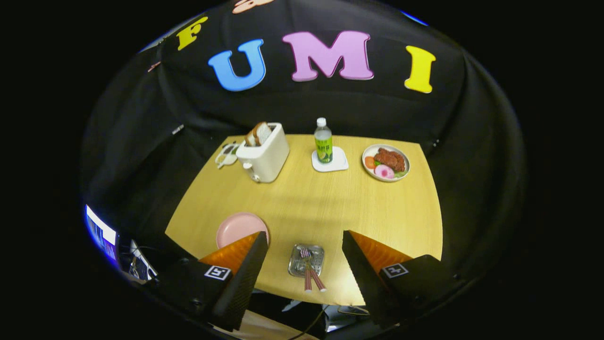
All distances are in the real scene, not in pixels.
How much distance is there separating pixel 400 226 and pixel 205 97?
1.191 m

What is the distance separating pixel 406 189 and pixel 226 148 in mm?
961

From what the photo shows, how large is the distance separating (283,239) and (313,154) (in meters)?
0.418

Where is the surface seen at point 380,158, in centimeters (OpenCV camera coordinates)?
(29.6, -8.1, 55.7)

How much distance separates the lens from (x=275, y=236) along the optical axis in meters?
0.443

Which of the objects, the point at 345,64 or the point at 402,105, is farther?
the point at 402,105

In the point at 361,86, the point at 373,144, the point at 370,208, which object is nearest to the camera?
the point at 370,208

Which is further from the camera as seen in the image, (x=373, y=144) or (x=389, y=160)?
(x=373, y=144)

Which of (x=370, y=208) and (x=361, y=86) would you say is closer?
(x=370, y=208)

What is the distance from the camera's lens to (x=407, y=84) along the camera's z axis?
1.458ft

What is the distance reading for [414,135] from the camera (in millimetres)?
680

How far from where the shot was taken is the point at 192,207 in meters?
0.564

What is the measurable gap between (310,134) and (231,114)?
19.61 inches

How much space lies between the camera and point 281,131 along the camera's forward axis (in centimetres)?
59.2

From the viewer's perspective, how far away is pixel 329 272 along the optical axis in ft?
1.108

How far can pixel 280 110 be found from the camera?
28.66 inches

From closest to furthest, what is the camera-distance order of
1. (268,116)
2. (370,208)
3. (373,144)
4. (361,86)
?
(370,208), (361,86), (373,144), (268,116)

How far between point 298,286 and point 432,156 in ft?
3.526

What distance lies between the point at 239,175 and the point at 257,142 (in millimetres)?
232

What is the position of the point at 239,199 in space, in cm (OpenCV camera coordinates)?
(-25.9, 10.3, 56.8)

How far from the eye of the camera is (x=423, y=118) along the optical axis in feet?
1.884

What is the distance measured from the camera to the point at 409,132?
671mm

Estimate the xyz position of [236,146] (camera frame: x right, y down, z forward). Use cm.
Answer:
(-40.4, -19.9, 83.0)
